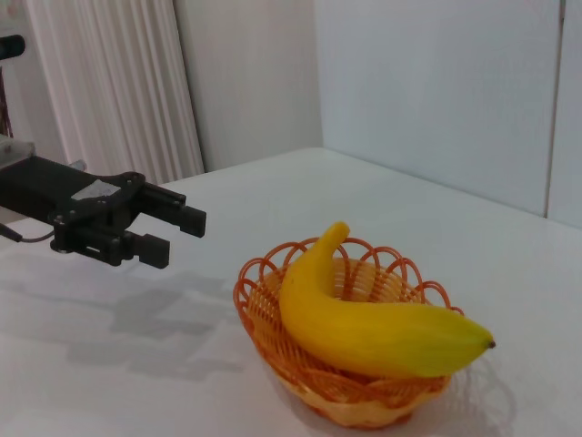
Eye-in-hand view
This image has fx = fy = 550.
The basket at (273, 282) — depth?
About 39 cm from the camera.
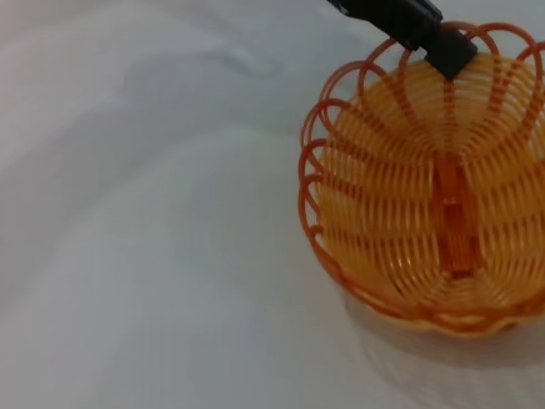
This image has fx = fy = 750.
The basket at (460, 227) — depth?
About 34 cm from the camera.
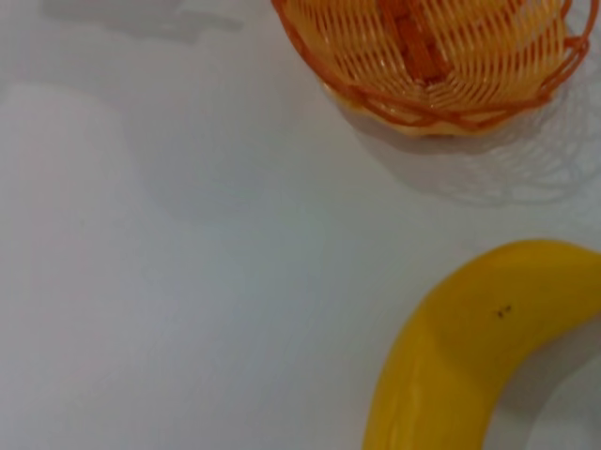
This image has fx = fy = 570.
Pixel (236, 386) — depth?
About 21 cm from the camera.
